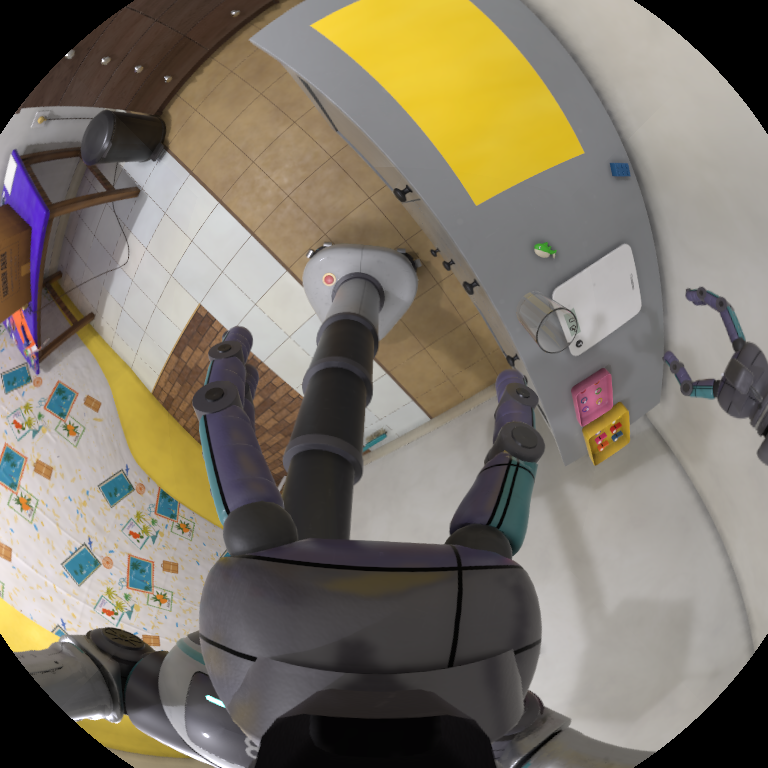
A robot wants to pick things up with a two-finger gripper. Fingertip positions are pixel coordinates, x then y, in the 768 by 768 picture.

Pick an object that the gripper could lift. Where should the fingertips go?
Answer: [[535, 233], [551, 266]]

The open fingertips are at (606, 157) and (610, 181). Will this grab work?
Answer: No

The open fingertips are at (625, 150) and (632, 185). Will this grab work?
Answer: No

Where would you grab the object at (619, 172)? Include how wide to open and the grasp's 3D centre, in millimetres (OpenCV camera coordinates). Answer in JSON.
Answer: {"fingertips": [[616, 157], [620, 181]], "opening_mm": 46, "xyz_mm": [417, -381, 252]}

